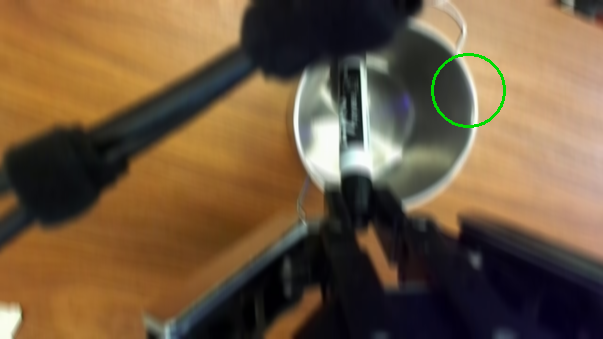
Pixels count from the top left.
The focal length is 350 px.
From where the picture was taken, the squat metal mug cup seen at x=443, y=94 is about 8.0 inches away.
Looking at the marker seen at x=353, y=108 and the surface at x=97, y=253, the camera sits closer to the marker seen at x=353, y=108.
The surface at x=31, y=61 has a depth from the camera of 8.5 inches.
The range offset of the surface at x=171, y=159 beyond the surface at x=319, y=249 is 4.4 inches.
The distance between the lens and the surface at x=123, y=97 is 8.9 inches.
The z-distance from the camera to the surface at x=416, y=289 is 3.8 inches.
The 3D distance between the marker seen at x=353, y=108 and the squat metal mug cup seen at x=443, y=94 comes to 2.5 inches.
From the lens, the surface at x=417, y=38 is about 7.2 inches away.
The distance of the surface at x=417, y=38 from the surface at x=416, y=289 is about 5.5 inches.
